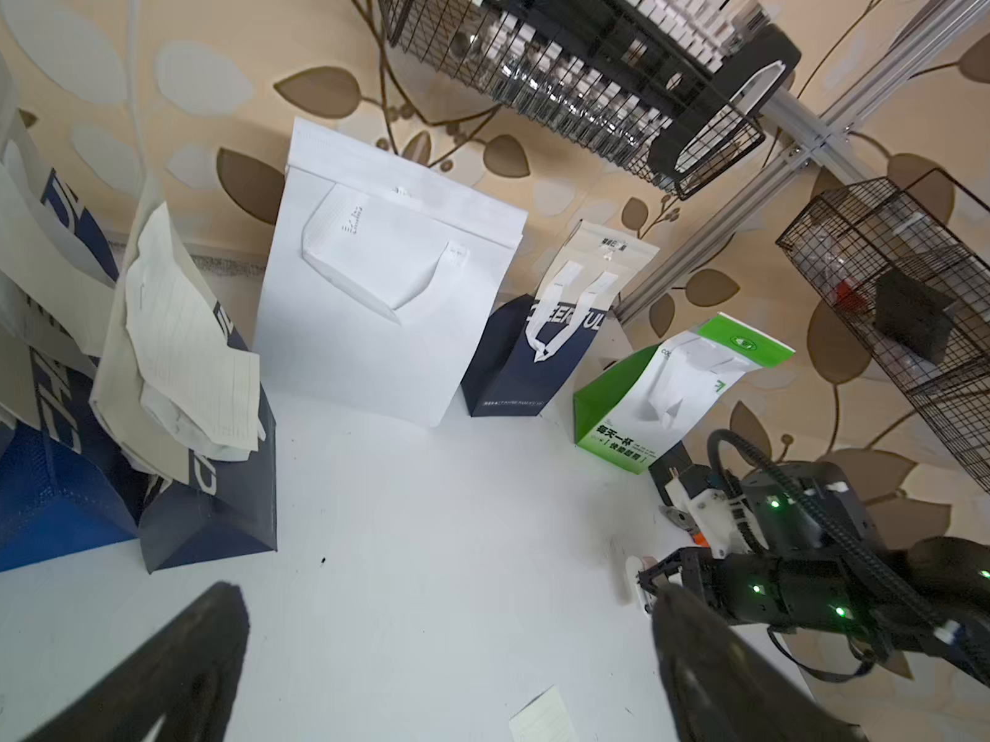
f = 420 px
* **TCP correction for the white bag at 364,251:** Left: 3.2 inches and up: 0.1 inches.
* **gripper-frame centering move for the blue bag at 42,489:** Left: 10.3 inches and down: 3.8 inches.
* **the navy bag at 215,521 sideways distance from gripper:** Left: 6.8 inches.
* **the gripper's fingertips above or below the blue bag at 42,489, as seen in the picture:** Below.
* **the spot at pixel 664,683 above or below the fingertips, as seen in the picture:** Below.
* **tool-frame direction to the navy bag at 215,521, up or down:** Down.
